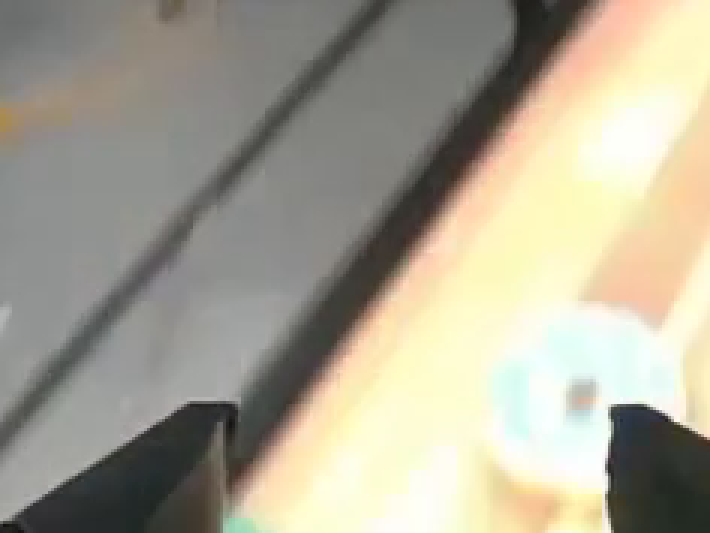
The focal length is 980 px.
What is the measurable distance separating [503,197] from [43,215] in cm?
206.1

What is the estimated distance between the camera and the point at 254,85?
2.46 meters

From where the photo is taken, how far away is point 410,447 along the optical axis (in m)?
0.45

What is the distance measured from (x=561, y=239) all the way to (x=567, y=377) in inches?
4.18

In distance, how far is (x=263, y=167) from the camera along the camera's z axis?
2.21 metres

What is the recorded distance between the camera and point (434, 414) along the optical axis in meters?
0.46

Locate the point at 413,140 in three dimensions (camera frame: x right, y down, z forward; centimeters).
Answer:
(12.3, -26.8, 208.2)

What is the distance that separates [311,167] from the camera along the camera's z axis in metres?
2.15

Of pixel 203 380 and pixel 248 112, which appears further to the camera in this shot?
pixel 248 112

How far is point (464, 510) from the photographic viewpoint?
1.366ft

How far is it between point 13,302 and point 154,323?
0.44 metres

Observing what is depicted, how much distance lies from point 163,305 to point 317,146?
1.653 feet

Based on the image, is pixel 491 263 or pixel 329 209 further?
pixel 329 209

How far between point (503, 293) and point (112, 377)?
1.53 meters

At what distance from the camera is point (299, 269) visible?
6.335ft

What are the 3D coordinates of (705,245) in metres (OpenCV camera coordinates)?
(0.168, -0.010, 0.473)

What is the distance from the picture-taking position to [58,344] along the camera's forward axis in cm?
204.1

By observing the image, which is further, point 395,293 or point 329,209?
point 329,209

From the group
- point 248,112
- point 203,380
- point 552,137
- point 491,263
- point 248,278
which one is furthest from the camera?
point 248,112

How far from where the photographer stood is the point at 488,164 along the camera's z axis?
0.57 m

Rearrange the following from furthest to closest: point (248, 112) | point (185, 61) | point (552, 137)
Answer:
point (185, 61), point (248, 112), point (552, 137)

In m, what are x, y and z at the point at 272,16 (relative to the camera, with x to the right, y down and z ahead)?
(-0.230, -0.686, 2.683)
